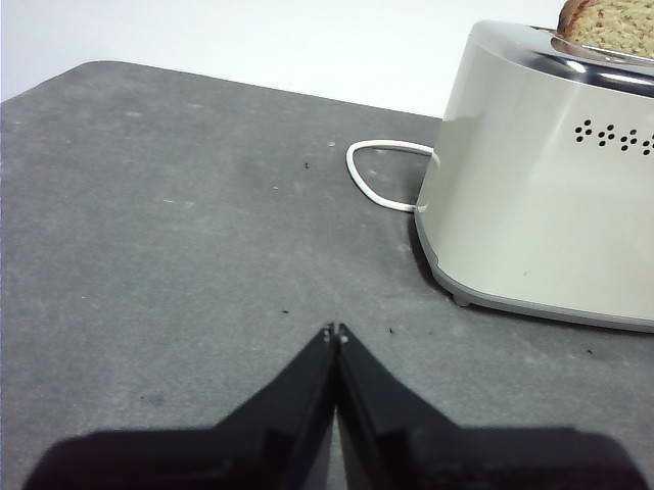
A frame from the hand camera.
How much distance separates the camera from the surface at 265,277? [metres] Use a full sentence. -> Seen from the camera, the surface at 265,277 lies at a depth of 0.344 m.
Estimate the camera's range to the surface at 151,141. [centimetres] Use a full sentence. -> The distance between the lens and the surface at 151,141 is 50.3 cm.
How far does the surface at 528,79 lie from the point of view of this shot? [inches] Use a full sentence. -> The camera is separated from the surface at 528,79 by 10.2 in.
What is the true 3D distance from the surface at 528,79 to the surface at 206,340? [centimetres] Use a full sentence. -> The 3D distance between the surface at 528,79 and the surface at 206,340 comes to 24.1 cm.
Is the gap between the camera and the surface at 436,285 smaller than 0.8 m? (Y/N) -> Y
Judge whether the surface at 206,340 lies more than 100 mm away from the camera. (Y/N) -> Y
